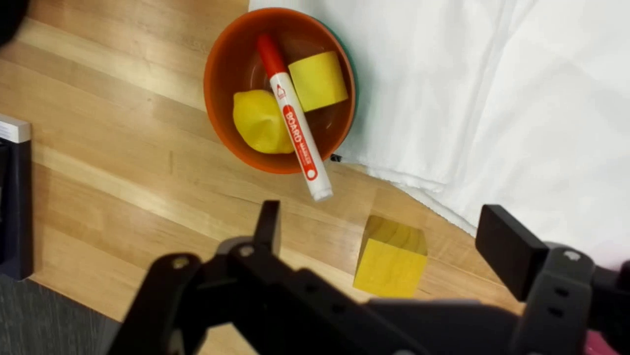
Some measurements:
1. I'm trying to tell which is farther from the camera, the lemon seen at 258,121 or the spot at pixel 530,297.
I'd go with the lemon seen at 258,121.
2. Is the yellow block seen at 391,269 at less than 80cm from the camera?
Yes
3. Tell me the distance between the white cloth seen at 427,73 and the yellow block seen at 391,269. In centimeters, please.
My estimate is 16.5cm.
